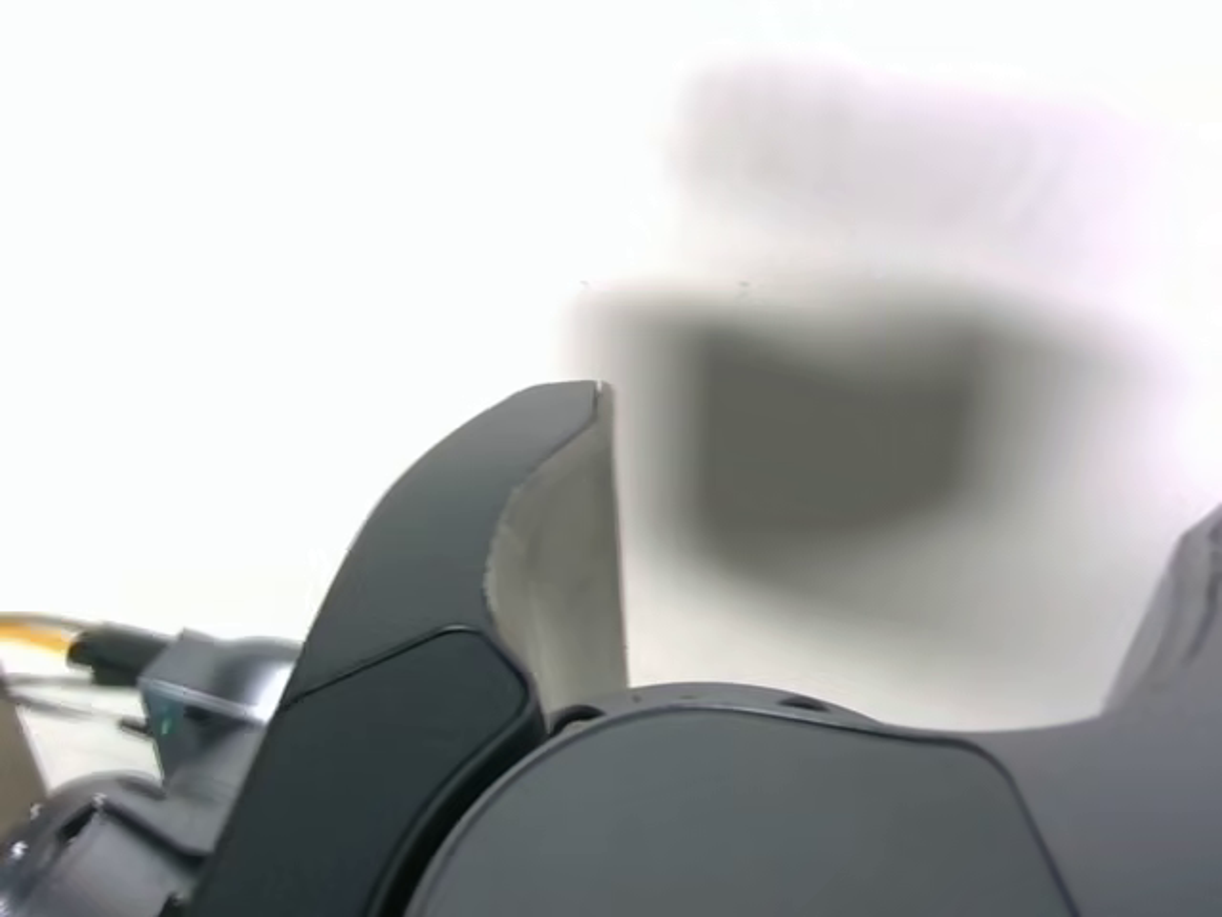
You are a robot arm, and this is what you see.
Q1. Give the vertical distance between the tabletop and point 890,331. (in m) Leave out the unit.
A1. 0.000

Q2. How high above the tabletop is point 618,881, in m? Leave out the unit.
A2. 0.175

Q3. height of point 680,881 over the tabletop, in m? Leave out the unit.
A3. 0.175

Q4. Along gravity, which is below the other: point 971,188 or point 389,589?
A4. point 971,188

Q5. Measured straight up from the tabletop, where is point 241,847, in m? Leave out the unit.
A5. 0.174

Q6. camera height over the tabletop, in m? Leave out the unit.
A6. 0.203

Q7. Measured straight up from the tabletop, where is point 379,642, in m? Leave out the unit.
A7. 0.154

